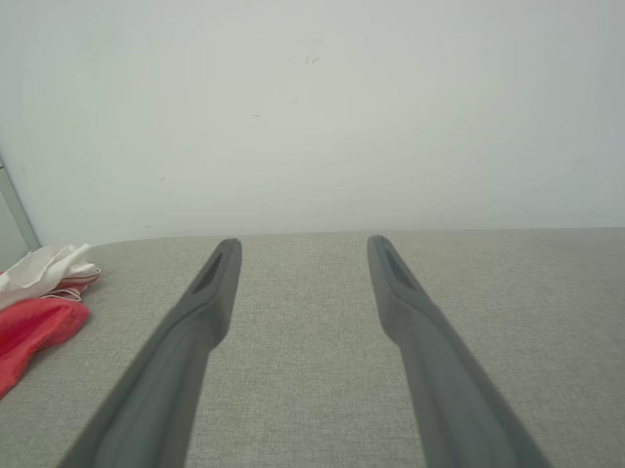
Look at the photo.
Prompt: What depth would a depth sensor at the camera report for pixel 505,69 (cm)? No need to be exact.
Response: Approximately 54 cm

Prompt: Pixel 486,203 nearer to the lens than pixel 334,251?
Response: No

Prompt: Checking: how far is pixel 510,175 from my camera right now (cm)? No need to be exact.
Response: Approximately 63 cm

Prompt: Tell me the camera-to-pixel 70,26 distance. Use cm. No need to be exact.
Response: Approximately 53 cm

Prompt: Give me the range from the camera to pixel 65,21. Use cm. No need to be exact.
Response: Approximately 53 cm

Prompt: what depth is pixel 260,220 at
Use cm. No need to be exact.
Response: Approximately 69 cm

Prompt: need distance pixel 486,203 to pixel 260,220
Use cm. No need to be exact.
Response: Approximately 48 cm

